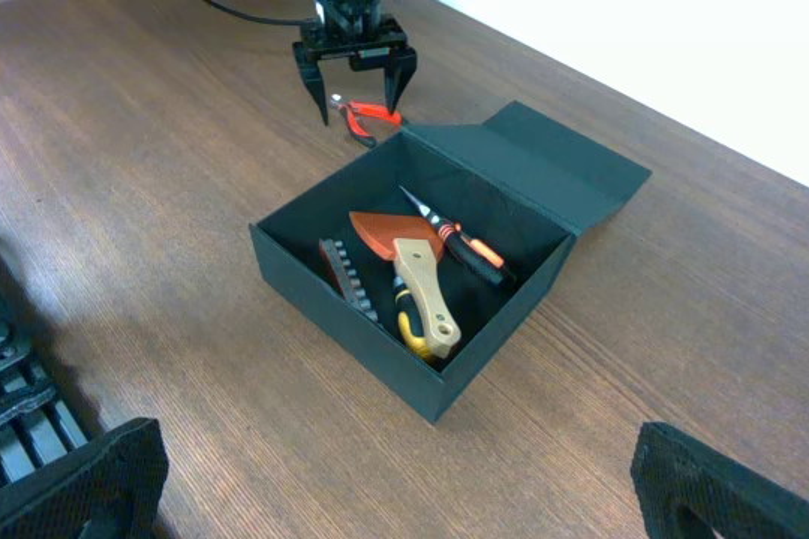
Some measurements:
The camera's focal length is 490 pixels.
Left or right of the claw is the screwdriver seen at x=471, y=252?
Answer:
right
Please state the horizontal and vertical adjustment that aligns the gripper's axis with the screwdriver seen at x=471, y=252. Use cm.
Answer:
right 6 centimeters and down 10 centimeters
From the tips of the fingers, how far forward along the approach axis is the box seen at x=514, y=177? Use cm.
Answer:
39 centimeters
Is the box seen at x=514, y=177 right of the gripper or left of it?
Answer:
right
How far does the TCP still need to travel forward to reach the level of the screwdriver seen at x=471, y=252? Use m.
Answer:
0.34 meters
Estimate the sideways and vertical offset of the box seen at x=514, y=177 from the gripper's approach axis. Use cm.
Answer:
right 11 centimeters and down 4 centimeters
